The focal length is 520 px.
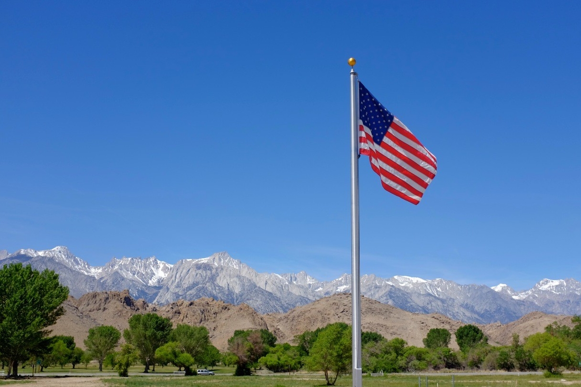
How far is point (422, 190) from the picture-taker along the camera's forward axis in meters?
14.2

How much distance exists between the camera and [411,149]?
46.6 ft

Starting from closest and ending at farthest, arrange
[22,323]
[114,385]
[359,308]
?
1. [359,308]
2. [114,385]
3. [22,323]

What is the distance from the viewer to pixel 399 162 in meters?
14.1

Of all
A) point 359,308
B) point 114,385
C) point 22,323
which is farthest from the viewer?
point 22,323

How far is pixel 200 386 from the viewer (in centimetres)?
5912

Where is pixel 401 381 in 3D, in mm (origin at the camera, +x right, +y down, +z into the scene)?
(15302, 25853, 71938)

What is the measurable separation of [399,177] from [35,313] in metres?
67.4

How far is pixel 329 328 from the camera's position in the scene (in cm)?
7844

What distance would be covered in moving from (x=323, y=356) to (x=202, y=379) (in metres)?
19.6

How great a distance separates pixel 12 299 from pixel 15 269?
25.1 ft

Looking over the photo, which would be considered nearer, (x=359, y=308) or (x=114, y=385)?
(x=359, y=308)

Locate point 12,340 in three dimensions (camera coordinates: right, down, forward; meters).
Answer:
(-34.85, 18.43, 65.56)

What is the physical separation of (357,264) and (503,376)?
7831 centimetres

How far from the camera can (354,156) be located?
13.4 m

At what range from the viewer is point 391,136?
14156 mm

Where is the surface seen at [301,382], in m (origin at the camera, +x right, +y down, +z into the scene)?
(1.53, 25.85, 71.56)

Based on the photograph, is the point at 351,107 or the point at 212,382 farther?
the point at 212,382

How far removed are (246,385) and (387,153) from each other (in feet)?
180

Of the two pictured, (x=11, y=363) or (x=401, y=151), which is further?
(x=11, y=363)

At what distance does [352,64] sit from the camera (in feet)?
45.3

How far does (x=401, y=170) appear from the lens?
46.4 feet

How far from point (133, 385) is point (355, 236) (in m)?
52.2
